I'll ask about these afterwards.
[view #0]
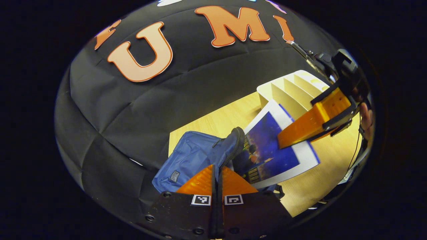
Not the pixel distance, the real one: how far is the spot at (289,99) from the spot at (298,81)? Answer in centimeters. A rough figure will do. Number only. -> 18
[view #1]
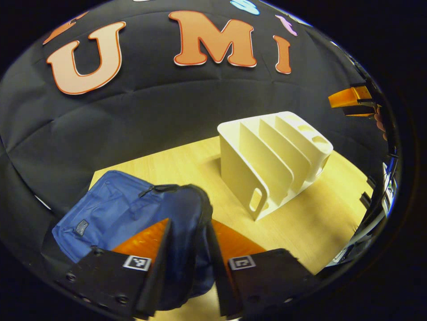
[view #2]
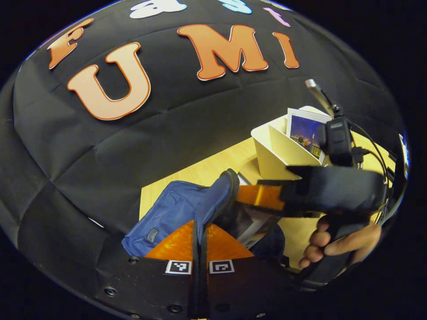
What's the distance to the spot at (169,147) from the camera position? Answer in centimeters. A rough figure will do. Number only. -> 59
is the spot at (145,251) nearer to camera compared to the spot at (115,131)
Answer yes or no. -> Yes
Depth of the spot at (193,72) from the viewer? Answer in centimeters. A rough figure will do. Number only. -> 44
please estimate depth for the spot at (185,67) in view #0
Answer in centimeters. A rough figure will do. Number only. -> 43
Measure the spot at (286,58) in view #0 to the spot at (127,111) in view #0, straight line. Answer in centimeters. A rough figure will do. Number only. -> 111
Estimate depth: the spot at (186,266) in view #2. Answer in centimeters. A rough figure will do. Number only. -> 6
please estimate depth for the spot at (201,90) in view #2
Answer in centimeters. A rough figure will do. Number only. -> 50
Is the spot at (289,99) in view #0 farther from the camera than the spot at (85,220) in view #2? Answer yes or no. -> No
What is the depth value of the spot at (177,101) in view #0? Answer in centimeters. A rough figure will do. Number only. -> 54
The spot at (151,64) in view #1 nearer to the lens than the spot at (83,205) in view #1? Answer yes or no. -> No
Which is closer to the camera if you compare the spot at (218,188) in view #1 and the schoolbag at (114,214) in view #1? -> schoolbag at (114,214) in view #1
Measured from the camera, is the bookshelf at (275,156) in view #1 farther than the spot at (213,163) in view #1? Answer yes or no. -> No
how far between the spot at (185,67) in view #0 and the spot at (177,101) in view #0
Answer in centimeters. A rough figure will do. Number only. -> 21
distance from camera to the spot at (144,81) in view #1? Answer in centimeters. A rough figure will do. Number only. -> 38
